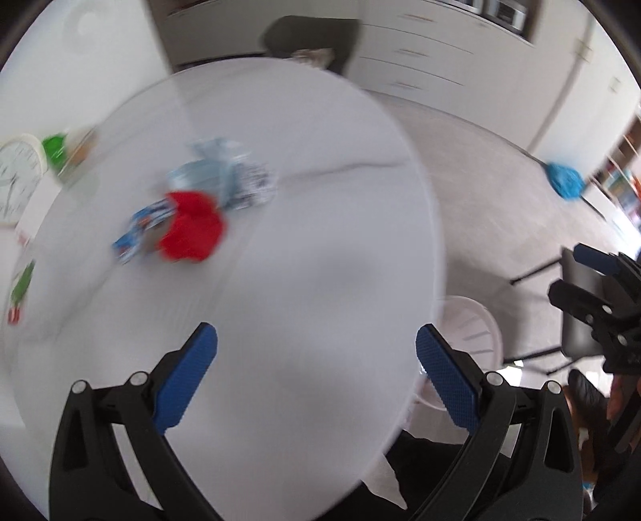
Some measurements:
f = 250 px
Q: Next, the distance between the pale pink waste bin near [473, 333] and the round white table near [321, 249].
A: About 50.0 cm, straight-line.
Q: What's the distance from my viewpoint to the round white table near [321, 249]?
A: Maybe 29.0 cm.
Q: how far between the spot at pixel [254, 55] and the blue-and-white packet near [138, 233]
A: Best guess: 226.4 cm.
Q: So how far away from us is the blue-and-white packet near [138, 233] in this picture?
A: It's 27.1 cm away.
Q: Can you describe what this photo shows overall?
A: A gripper with two dark jaws and blue pads reaches over a round white table with grey marbling. A small cluster of crumpled packets and a red item sits on the table, with a few other things near its left edge. Behind it are white cabinets, chairs and a pale floor, and part of a person is visible at the lower right.
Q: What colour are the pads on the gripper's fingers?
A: The pads are dark blue.
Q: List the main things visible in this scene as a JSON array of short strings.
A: ["round white table", "red item", "blue-and-white packet", "crumpled light blue wrapper", "round white dial", "green and red item", "white cabinets", "chairs", "pale bin", "bright blue bundle on the floor", "gripper with blue pads"]
